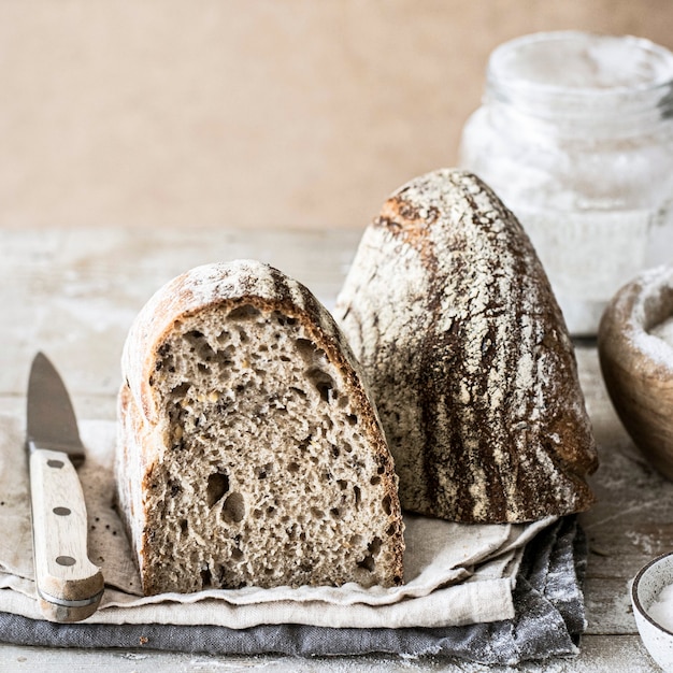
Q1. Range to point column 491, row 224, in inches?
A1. 32.1 in

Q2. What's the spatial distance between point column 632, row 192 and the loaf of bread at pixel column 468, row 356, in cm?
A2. 26.9 cm

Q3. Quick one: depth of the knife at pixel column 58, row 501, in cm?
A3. 77.3 cm

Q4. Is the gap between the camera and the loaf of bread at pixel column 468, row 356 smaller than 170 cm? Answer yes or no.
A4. yes

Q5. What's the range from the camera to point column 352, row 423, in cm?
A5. 74.3 cm

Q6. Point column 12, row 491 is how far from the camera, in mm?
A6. 824 mm

